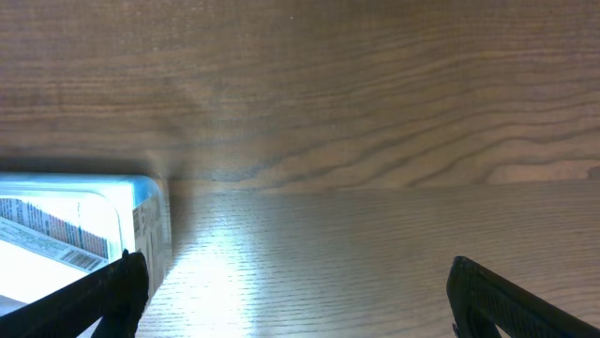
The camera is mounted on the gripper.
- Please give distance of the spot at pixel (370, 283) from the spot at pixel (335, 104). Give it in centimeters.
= 18.1
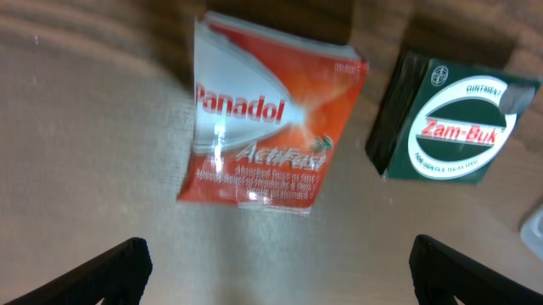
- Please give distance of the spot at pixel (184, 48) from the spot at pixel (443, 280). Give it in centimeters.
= 13.5
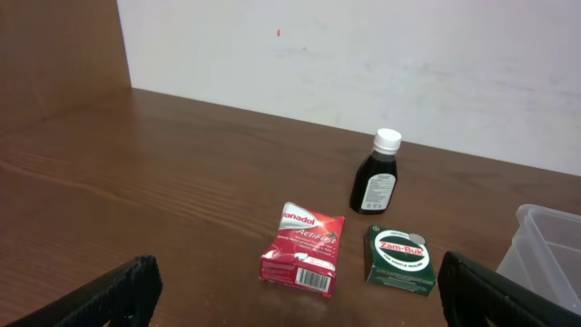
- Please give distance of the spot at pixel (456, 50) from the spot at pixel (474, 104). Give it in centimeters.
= 10.6
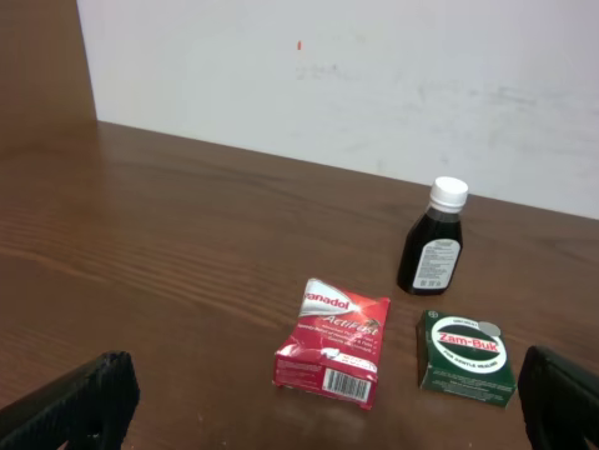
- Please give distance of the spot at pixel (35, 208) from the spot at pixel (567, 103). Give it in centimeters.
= 64.8
